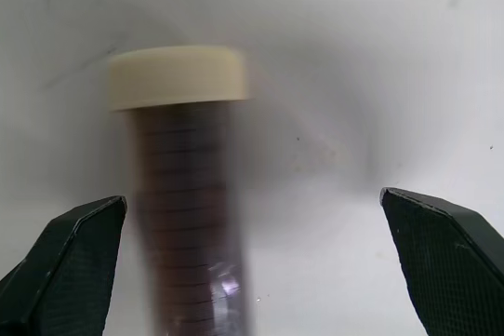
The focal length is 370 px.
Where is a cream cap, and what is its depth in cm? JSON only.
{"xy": [192, 73], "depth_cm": 8.0}
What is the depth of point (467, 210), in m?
0.073
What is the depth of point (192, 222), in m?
0.085
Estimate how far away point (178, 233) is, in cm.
8.6
